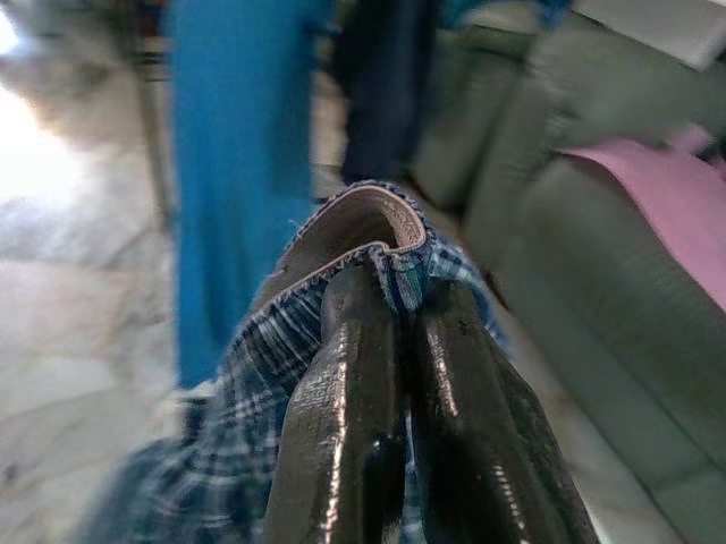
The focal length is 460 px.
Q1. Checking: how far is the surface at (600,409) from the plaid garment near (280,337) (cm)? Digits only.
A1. 93.2

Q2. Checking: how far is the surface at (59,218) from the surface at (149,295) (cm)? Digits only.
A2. 29.0

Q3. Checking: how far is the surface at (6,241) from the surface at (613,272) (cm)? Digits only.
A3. 117.0

